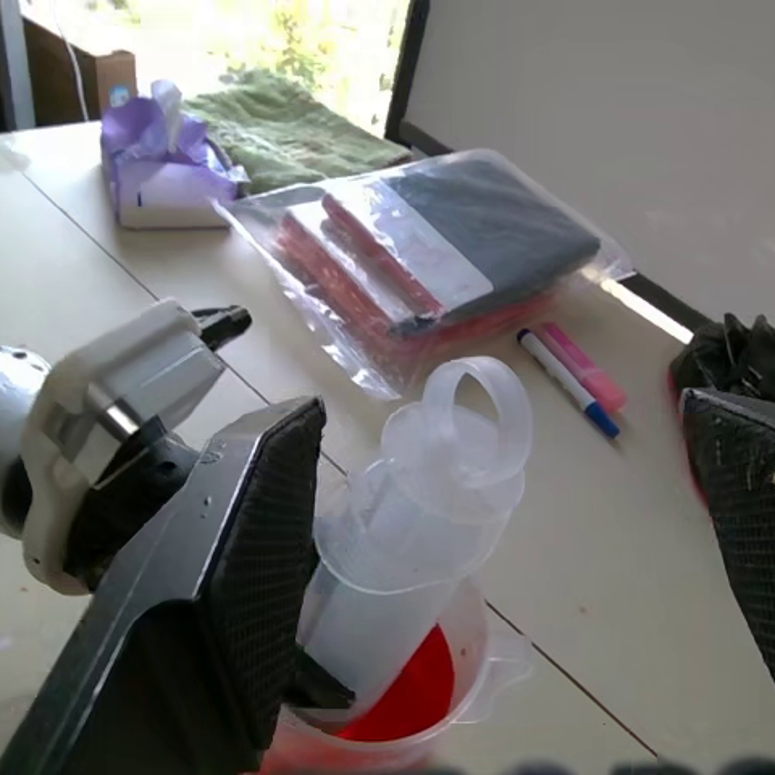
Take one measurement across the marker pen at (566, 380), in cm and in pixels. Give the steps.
Real size ≈ 12.2 cm
Edge pixels: (520, 331), (617, 435)
Size in pixels = √((617 − 520)² + (435 − 331)²) = 142 px
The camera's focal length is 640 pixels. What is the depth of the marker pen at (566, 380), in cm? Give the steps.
Distance = focal length × real size ÷ size in pixels = 640 × 12.2 ÷ 142 = 55.0 cm
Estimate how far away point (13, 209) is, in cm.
50.3
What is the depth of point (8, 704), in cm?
27.0
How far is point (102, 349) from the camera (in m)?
0.16
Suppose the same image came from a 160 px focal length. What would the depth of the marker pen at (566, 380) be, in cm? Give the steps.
Distance = focal length × real size ÷ size in pixels = 160 × 12.2 ÷ 142 = 13.7 cm
